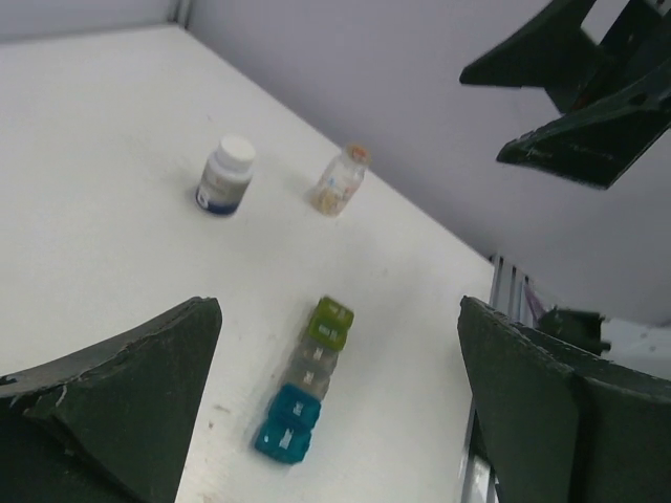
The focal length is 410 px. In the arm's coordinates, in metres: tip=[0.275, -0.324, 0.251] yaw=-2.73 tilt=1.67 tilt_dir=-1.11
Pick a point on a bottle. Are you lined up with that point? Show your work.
Bottle: pixel (226, 175)
Where the gripper would land if it went straight down: (187, 486)
Error right in the image ≈ -0.050 m (measured in the arm's xy plane; from this camera angle, the point appears right of the landing spot)
Error up in the image ≈ 0.272 m
Image right, in the arm's axes = (cos(yaw), sin(yaw)) = (cos(-2.73), sin(-2.73)) = (-0.916, -0.400)
Image up, in the arm's axes = (-sin(yaw), cos(yaw)) = (0.400, -0.916)
Move = error right × image right + error up × image up = -0.050 × (-0.916, -0.400) + 0.272 × (0.400, -0.916) = (0.155, -0.229) m
Target = tip + move = (0.275, -0.324) + (0.155, -0.229) = (0.430, -0.553) m
Length of the move = √(0.155² + (-0.229)²) = 0.277 m
Lined up (within 0.02 m)? 0.277 ≥ 0.02, so no
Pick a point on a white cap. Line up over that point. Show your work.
White cap: pixel (236, 152)
Where the gripper would land if it went straight down: (187, 486)
Error right in the image ≈ -0.050 m (measured in the arm's xy plane; from this camera angle, the point appears right of the landing spot)
Error up in the image ≈ 0.284 m
Image right, in the arm's axes = (cos(yaw), sin(yaw)) = (cos(-2.73), sin(-2.73)) = (-0.916, -0.400)
Image up, in the arm's axes = (-sin(yaw), cos(yaw)) = (0.400, -0.916)
Move = error right × image right + error up × image up = -0.050 × (-0.916, -0.400) + 0.284 × (0.400, -0.916) = (0.159, -0.240) m
Target = tip + move = (0.275, -0.324) + (0.159, -0.240) = (0.434, -0.564) m
Length of the move = √(0.159² + (-0.240)²) = 0.288 m
Lined up already (within 0.02 m)? 0.288 ≥ 0.02, so no
